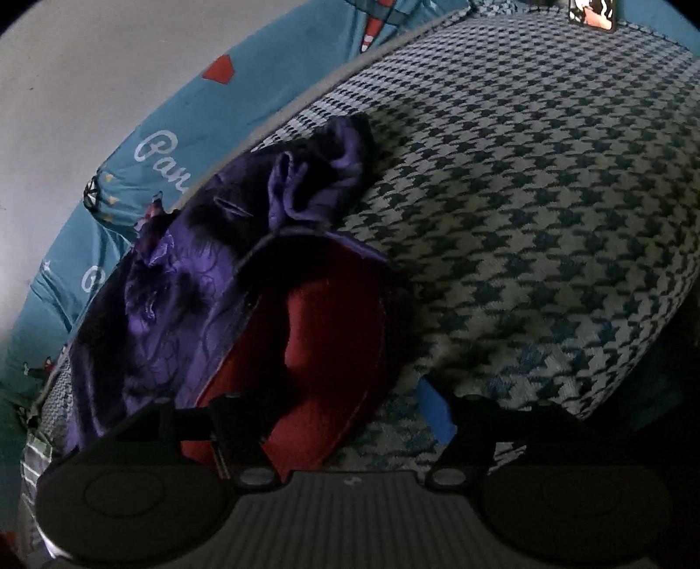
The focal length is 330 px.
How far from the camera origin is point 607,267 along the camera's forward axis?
0.451ft

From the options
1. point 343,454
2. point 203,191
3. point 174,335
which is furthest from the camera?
point 203,191

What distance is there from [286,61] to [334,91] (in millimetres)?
117

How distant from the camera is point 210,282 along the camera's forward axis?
29.5cm

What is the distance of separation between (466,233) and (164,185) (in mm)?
520

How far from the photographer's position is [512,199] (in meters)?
0.185

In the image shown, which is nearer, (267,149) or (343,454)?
(343,454)

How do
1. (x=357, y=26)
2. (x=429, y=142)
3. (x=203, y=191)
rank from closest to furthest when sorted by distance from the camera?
(x=429, y=142)
(x=203, y=191)
(x=357, y=26)

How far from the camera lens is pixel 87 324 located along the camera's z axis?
35.9 centimetres

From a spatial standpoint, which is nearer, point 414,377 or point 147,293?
point 414,377

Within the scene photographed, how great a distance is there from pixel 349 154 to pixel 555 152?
17.0 centimetres

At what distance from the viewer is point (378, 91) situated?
0.359 metres

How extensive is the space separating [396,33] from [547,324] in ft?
1.935

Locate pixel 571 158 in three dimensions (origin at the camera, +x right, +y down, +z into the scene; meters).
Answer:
(0.154, -0.103, 0.174)

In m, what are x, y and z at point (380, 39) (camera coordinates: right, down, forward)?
(0.053, -0.479, 0.446)

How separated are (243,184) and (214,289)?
103 mm

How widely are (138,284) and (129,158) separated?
0.872 ft

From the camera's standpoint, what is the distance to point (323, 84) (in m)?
0.459

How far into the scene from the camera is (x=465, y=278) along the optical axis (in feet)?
0.586

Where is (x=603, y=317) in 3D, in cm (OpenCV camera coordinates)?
(12.9, 0.6, 13.1)

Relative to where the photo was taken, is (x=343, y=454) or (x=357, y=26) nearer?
(x=343, y=454)

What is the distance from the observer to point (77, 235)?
0.465 metres

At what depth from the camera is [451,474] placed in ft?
0.182
